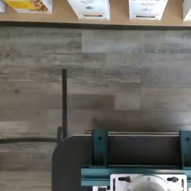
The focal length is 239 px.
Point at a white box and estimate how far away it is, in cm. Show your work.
Pixel: (93, 9)
Opposite edges: (72, 9), (109, 9)
Size in pixels = 109 − 72 = 37 px
Real size ≈ 12.7 cm
Distance = focal length × real size ÷ size in pixels = 239 × 12.7 ÷ 37 = 82.0 cm
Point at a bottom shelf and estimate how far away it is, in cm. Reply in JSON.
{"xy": [118, 19], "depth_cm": 92.6}
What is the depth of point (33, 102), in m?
1.002
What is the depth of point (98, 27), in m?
0.988
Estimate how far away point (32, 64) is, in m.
1.004
